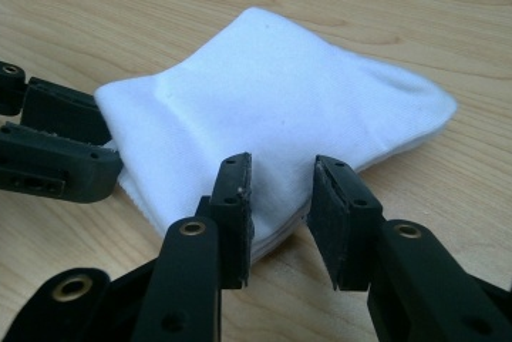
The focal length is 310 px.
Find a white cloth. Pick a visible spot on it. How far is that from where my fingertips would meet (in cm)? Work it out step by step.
Where the fingertips would meet: at (281, 188), depth ≈ 11.2 cm
White cloth: at (273, 96), depth ≈ 10.4 cm
Forward = object depth − fingertip depth = 10.4 − 11.2 = -0.8 cm
Right of the fingertips ≈ -0.3 cm
Down from the fingertips ≈ -3.2 cm
Straight-line distance = √(forward² + right² + down²) = √((-0.8)² + (-0.3)² + (-3.2)²) = 3.3 cm
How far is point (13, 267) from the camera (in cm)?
12.5
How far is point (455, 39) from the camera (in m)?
0.17
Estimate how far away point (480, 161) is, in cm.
13.1
